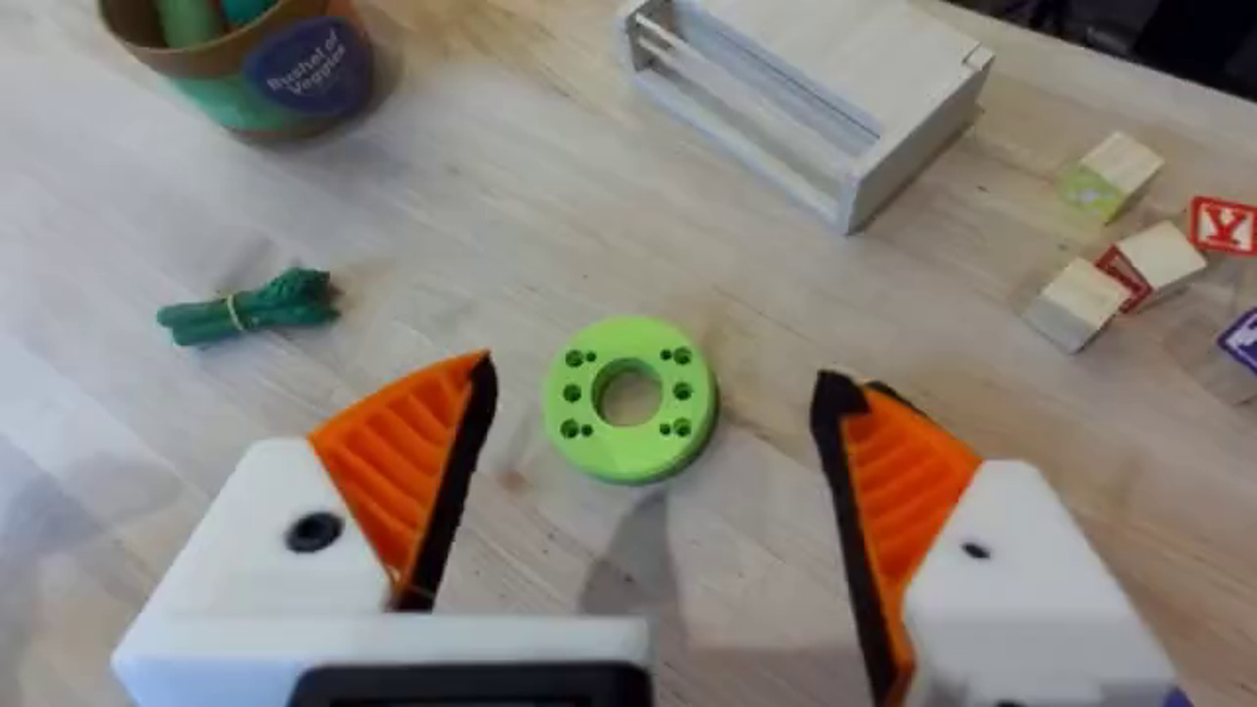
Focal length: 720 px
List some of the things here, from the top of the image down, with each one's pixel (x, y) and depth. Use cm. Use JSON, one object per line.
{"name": "green and brown basket", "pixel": [303, 67], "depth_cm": 43.5}
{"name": "white wooden box", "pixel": [839, 105], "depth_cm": 38.3}
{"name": "wooden letter block", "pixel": [1100, 183], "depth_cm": 37.1}
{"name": "wooden letter block", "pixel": [1153, 264], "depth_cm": 34.5}
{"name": "green twine bundle", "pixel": [297, 297], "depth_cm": 41.5}
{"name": "wooden letter block", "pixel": [1081, 299], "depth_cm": 34.3}
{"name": "green round disc", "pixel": [682, 427], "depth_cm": 36.3}

